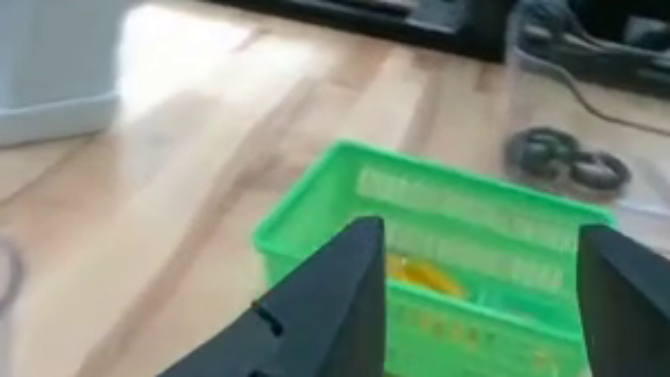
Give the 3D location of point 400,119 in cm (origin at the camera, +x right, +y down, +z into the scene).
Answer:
(4.0, -4.2, 43.2)

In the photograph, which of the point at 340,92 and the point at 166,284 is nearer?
the point at 166,284

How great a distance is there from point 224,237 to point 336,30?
0.840ft

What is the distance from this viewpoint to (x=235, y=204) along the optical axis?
13.85 inches

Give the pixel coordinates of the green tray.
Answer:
[443,304]

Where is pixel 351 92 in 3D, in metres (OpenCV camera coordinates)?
(0.012, -0.061, 0.454)

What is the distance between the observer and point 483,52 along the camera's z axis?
21.37 inches

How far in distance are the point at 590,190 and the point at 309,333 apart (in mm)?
352

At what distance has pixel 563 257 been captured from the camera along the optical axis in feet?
1.021

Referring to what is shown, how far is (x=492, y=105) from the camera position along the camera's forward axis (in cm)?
45.7

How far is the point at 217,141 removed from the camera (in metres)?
0.395

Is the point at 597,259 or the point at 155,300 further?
the point at 155,300

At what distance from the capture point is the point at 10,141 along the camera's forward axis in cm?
38.2

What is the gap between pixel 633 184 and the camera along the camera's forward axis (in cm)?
40.4

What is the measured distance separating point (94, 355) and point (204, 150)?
140mm

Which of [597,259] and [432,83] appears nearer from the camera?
[597,259]

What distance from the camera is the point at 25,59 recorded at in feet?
1.348

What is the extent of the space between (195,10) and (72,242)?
10.60 inches
